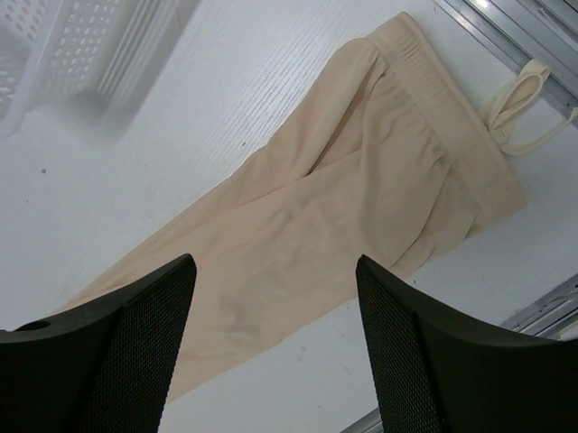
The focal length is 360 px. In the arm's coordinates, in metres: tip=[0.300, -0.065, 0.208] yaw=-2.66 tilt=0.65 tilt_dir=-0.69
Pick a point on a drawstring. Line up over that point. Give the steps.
Drawstring: at (500, 115)
Spot straight below the gripper: (340, 183)
Offset right in the image ~ 0.124 m
Offset up in the image ~ 0.060 m
Image right, in the arm's axes = (cos(yaw), sin(yaw)) = (cos(-2.66), sin(-2.66)) = (-0.886, -0.463)
Image up, in the arm's axes = (-sin(yaw), cos(yaw)) = (0.463, -0.886)
Move = offset right * image right + offset up * image up = 0.124 * (-0.886, -0.463) + 0.060 * (0.463, -0.886) = (-0.082, -0.111) m
New position = tip + move = (0.300, -0.065) + (-0.082, -0.111) = (0.218, -0.176) m
Length of the move = sqrt((-0.082)**2 + (-0.111)**2) = 0.138 m
Lined up before the move (within 0.02 m)? 0.138 >= 0.02, so no
